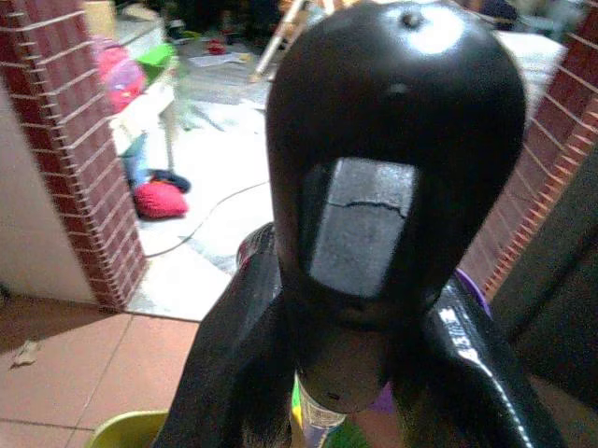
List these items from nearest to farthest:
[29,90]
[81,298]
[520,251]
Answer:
[29,90]
[520,251]
[81,298]

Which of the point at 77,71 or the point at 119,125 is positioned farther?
the point at 119,125

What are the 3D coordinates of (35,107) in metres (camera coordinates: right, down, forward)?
(-0.414, -0.175, 0.600)

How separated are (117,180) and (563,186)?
35.49 inches

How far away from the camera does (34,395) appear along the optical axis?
0.818 meters

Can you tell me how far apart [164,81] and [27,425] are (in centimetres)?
93.3

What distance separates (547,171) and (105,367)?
98.8 cm

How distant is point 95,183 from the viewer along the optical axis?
2.621ft

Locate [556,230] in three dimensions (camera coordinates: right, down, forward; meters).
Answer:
(0.456, 0.019, 0.670)

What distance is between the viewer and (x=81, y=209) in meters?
0.756

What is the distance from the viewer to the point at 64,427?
2.573 feet

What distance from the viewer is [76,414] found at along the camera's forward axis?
800 millimetres

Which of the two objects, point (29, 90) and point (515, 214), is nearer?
point (29, 90)

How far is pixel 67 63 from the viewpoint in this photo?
65.8 centimetres

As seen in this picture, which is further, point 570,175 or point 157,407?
point 157,407

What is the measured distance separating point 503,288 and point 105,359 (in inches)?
35.26

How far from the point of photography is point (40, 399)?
814 mm

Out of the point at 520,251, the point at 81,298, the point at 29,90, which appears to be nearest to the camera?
the point at 29,90

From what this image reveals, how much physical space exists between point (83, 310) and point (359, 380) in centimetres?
106.7

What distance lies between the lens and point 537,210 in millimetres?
678

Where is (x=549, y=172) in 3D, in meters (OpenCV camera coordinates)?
(0.432, -0.080, 0.651)

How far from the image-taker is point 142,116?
3.457 ft

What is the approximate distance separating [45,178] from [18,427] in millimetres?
516
